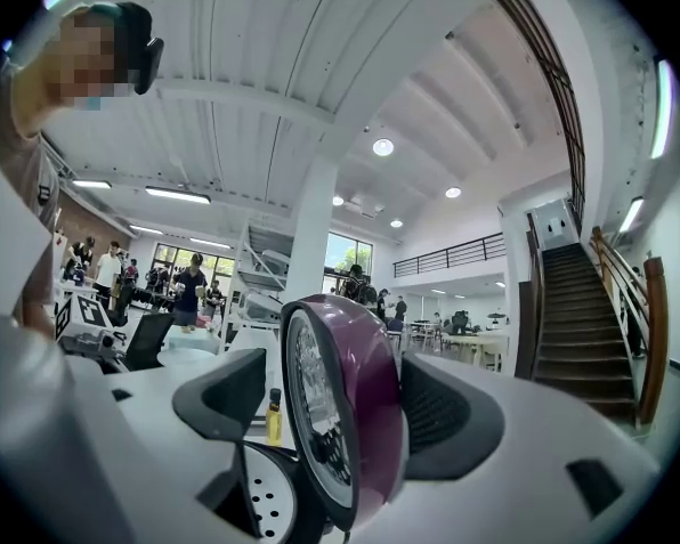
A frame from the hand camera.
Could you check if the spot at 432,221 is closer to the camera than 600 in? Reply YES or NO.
YES
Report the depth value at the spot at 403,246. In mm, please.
8211 mm
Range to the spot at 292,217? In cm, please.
289.8 cm
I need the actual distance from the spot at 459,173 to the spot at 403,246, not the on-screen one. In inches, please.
160.4 in
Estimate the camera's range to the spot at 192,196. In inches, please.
77.1 in
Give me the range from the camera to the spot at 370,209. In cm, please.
701.5 cm
